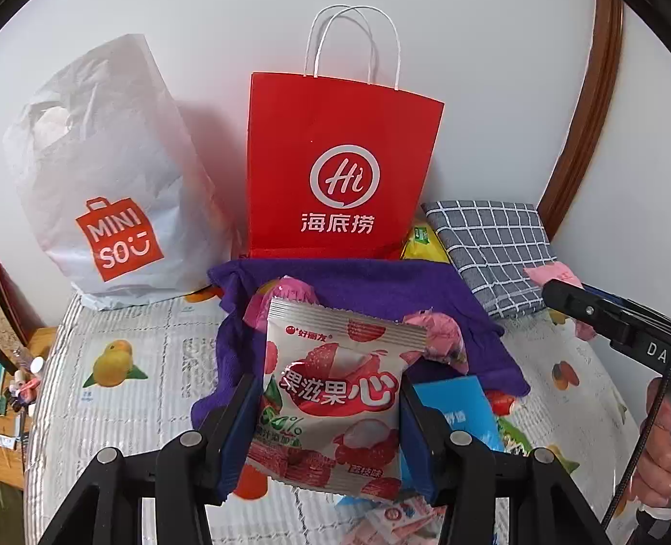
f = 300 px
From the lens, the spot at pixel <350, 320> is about 11.1 centimetres away.
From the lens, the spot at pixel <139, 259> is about 28.4 centimetres away.
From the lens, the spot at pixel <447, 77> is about 38.2 centimetres away.
